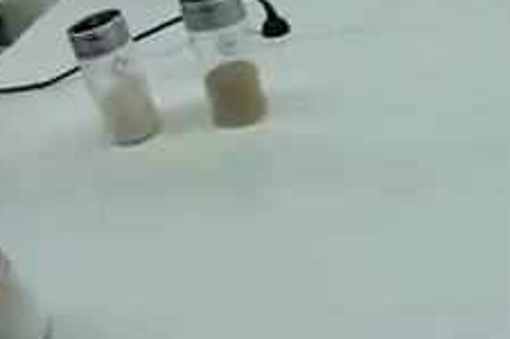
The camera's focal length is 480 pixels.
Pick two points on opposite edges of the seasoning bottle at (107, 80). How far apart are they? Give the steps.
Actual span: about 5.0 cm
Edges: (88, 87), (139, 70)
Span in the image = sqrt((139 - 88)^2 + (87 - 70)^2) = 54 px
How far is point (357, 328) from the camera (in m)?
0.246
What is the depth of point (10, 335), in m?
0.267
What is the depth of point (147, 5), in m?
0.830
